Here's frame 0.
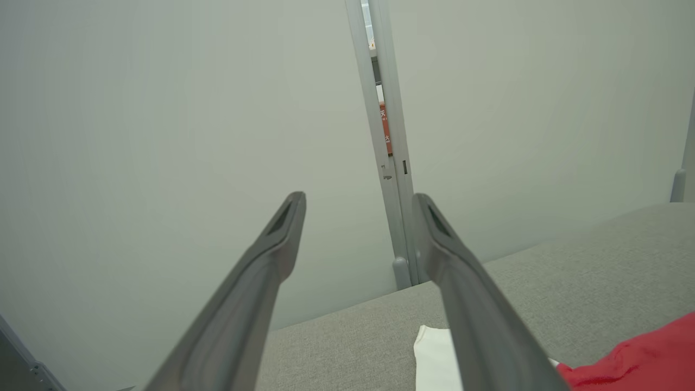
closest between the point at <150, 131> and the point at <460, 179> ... The point at <150, 131>.
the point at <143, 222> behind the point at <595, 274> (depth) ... 219 millimetres.
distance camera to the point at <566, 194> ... 755 millimetres.
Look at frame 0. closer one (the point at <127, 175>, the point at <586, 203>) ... The point at <127, 175>.
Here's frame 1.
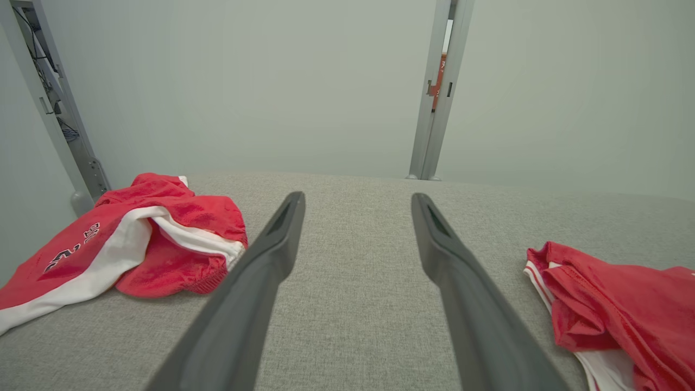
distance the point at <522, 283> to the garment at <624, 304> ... 76 millimetres.
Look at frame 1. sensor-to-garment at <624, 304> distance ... 195 millimetres.
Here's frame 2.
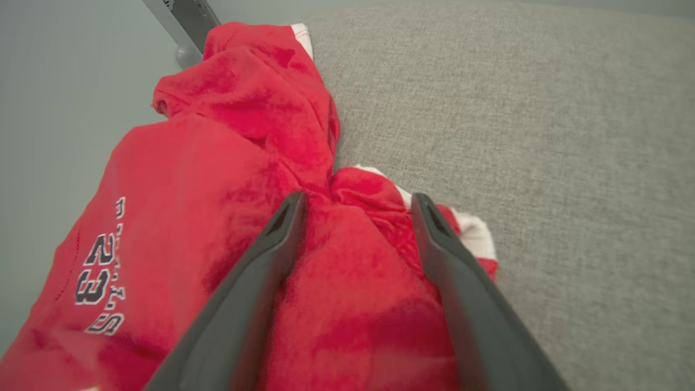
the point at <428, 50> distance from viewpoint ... 151 millimetres.
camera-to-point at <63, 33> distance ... 319 millimetres.
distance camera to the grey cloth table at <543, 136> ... 106 millimetres.
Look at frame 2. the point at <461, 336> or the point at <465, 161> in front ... The point at <461, 336>.
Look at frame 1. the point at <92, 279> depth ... 230 millimetres.
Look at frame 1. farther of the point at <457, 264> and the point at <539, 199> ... The point at <539, 199>.
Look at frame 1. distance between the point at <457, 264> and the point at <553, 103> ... 805 millimetres.
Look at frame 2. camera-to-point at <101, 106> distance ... 382 millimetres.
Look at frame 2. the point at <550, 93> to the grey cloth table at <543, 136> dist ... 27 millimetres.
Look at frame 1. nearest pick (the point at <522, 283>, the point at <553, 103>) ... The point at <522, 283>.
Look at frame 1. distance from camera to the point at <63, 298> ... 219 millimetres.
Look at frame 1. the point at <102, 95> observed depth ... 705 millimetres.
